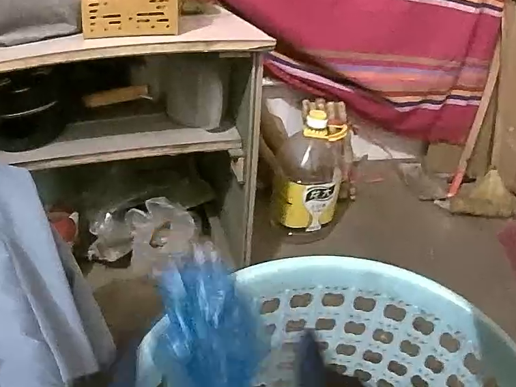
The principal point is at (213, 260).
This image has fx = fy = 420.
**Where is the oil bottle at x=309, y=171 located with respect to the camera? Answer as x, y, z in millimeters, with axes x right, y down, z forward.**
(219, -158, 971)

